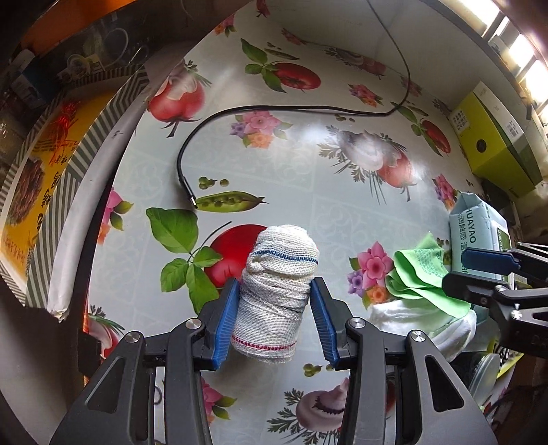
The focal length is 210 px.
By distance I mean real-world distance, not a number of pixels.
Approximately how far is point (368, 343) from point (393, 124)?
27.9 centimetres

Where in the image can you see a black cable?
(274,107)

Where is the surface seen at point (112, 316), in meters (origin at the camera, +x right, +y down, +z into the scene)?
(-0.133, 0.072, 0.126)

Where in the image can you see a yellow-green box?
(493,144)

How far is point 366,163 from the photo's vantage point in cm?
19.5

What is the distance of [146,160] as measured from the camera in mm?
154

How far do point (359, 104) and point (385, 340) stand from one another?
27.3cm

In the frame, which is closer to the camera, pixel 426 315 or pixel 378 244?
pixel 426 315

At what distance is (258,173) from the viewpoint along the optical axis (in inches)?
6.92

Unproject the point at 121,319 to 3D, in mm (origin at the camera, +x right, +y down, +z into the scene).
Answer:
(-123, 73, 127)

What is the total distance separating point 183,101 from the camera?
169 millimetres

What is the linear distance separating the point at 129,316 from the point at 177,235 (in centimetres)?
8.0

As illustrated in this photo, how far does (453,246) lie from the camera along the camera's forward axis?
6.77 inches

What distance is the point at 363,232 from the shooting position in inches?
6.77

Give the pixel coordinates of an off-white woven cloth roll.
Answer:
(277,291)

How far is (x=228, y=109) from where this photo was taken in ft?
0.629

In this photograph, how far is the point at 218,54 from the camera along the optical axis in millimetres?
177

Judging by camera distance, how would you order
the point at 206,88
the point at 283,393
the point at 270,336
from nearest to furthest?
1. the point at 270,336
2. the point at 283,393
3. the point at 206,88

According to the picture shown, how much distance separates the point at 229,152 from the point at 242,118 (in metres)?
0.045

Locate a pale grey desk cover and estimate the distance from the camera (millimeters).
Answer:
(308, 192), 176 millimeters
